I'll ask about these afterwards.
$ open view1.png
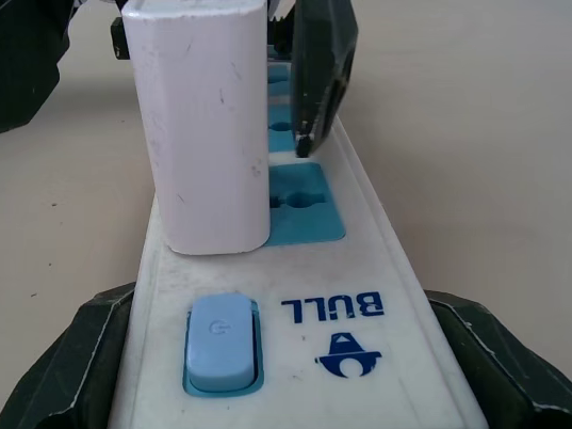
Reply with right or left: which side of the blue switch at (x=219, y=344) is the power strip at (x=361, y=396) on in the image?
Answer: Right
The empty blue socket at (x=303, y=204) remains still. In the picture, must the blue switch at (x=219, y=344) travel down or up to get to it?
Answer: Up
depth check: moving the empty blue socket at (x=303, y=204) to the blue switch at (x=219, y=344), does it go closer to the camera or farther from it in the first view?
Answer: Closer
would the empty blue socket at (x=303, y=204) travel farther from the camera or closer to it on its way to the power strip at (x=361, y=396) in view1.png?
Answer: Closer
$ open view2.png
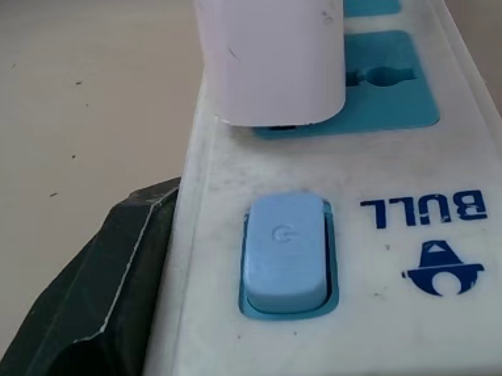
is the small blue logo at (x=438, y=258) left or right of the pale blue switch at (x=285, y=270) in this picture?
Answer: Right
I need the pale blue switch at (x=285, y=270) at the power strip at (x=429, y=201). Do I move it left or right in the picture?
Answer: Right
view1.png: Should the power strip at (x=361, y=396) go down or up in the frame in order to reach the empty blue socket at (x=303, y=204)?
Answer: Up
